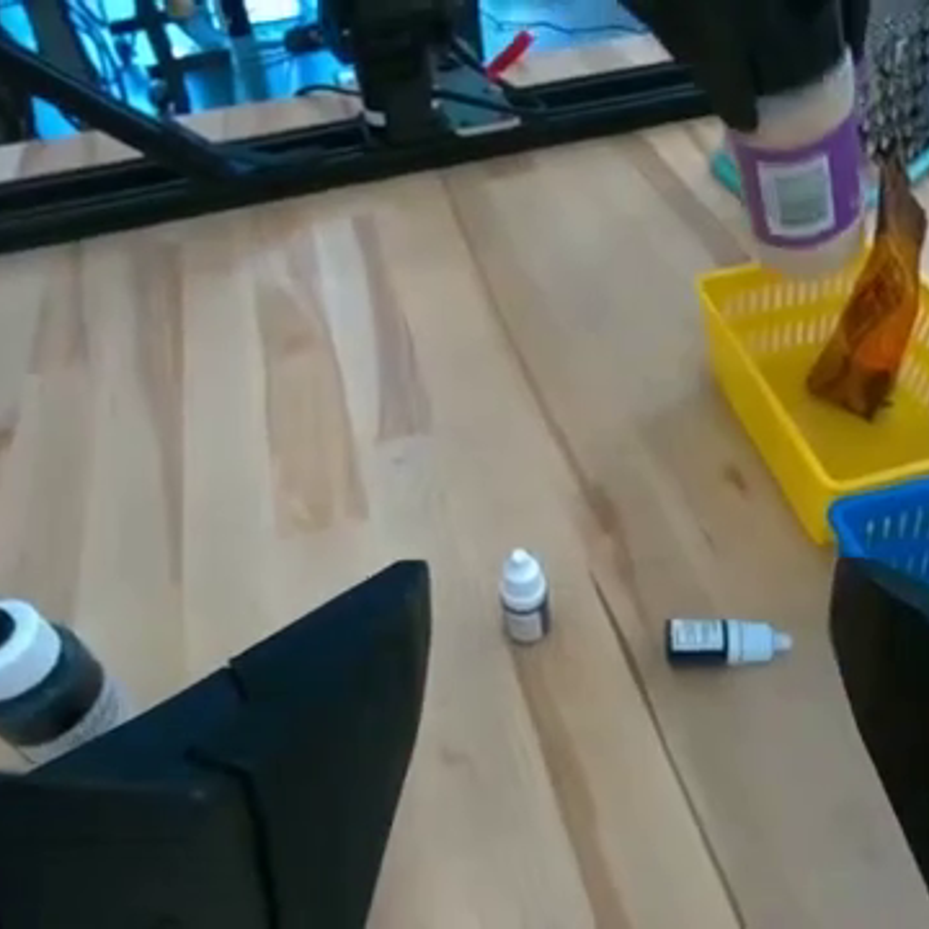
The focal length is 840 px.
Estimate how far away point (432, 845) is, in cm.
29.2
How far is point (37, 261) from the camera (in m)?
0.57
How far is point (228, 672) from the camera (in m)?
0.07
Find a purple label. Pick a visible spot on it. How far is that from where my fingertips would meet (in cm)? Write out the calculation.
Where the fingertips would meet: pixel (654, 605), depth ≈ 10.9 cm
Purple label: pixel (801, 181), depth ≈ 31.5 cm
Ahead = object depth - fingertip depth = 31.5 - 10.9 = 20.6 cm
Right of the fingertips ≈ 7.5 cm
Down from the fingertips ≈ -12.4 cm
Distance = √(ahead² + right² + down²) = √(20.6² + 7.5² + (-12.4)²) = 25.2 cm
